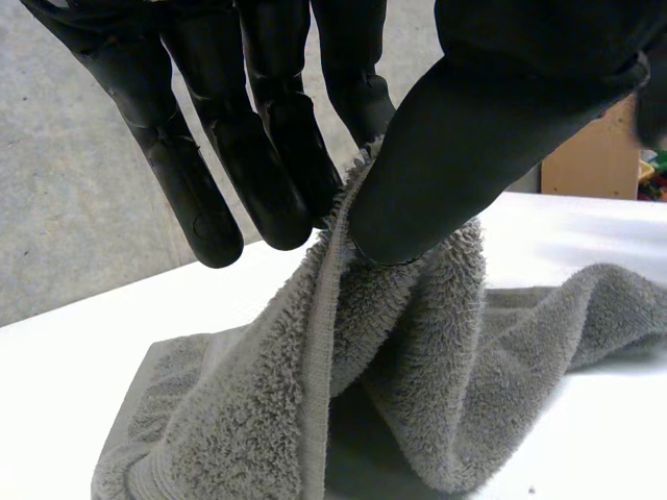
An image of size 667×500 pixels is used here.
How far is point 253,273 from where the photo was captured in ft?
2.320

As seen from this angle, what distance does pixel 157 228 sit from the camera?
734mm

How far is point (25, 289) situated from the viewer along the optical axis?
63.7cm

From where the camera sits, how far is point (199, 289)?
67.4 centimetres

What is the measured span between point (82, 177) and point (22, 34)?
0.208m

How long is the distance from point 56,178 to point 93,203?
6.2 centimetres

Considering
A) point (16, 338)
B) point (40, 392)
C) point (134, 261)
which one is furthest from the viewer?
point (134, 261)

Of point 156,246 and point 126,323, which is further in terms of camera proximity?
point 156,246

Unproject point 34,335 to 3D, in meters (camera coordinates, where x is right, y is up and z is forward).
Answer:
(-0.435, -0.120, 0.589)

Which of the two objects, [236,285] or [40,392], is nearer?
[40,392]

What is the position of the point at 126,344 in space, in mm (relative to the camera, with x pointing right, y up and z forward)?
(-278, -122, 544)

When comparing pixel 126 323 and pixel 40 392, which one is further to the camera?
pixel 126 323

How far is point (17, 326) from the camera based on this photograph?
62.2cm

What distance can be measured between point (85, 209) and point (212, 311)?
0.929 feet

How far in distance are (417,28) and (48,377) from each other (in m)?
1.016

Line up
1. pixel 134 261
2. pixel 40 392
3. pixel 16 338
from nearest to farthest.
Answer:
pixel 40 392
pixel 16 338
pixel 134 261

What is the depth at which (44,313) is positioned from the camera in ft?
2.141

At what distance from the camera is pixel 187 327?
0.567 meters

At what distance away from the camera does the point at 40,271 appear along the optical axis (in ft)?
2.115

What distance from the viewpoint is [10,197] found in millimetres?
606

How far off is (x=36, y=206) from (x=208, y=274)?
279 millimetres

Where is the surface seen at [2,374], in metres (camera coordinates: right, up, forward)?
(-0.417, -0.152, 0.510)

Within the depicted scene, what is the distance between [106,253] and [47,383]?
0.267 meters
